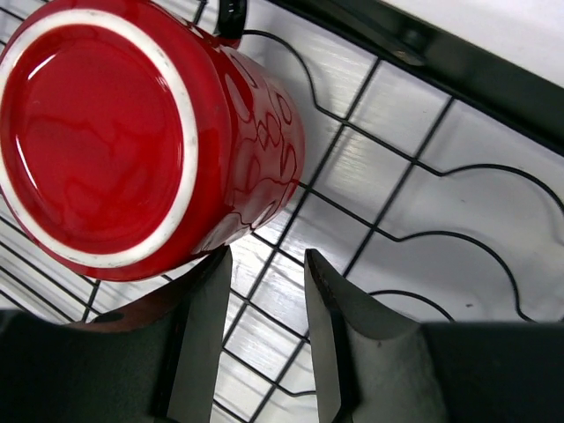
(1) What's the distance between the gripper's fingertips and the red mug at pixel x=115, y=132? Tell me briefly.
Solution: I'd put it at 3.1 in.
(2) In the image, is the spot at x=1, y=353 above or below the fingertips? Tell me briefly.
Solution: The spot at x=1, y=353 appears below the fingertips in the image.
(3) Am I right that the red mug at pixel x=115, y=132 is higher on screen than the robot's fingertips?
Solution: Yes.
